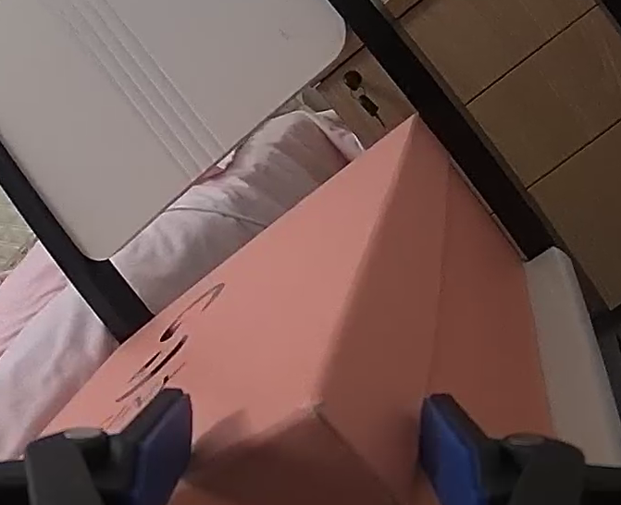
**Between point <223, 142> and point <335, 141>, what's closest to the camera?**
point <223, 142>

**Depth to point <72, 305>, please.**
62.0 centimeters

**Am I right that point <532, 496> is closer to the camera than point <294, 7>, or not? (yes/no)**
yes

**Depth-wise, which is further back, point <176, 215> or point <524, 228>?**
point <176, 215>

